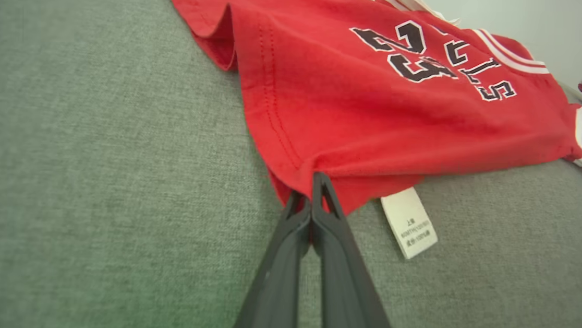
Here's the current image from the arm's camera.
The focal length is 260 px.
| the spot at [549, 265] distance from lens (centimeters) | 14.2 |
| sensor-to-spot at [448, 67] distance (centimeters) | 24.6 |
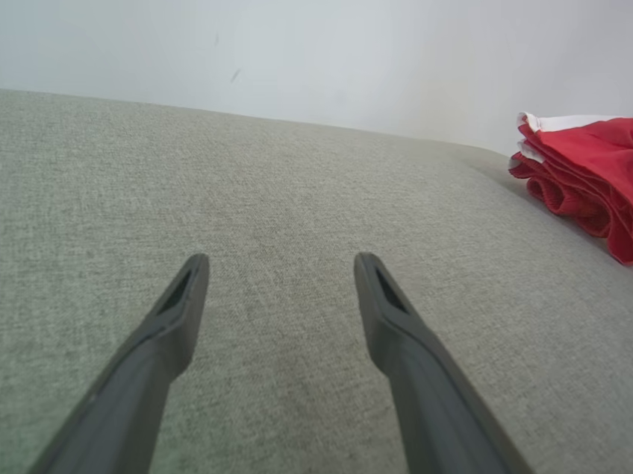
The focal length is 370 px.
| the spot at [551, 83] distance from lens (centimeters) | 78.2 |
| sensor-to-spot at [361, 109] distance (centimeters) | 62.4 |
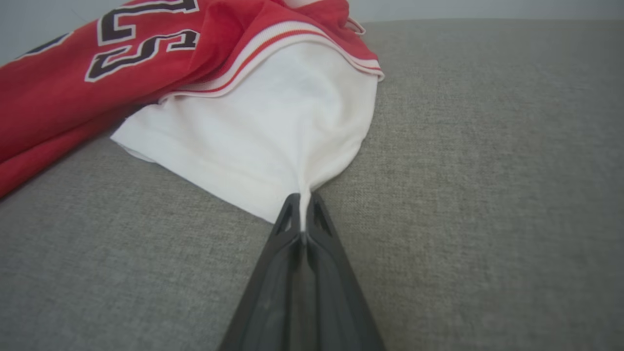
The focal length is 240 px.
| the spot at [42, 172] distance from lens (centimeters) | 12.9 |
| sensor-to-spot at [532, 228] distance (centimeters) | 8.8 |
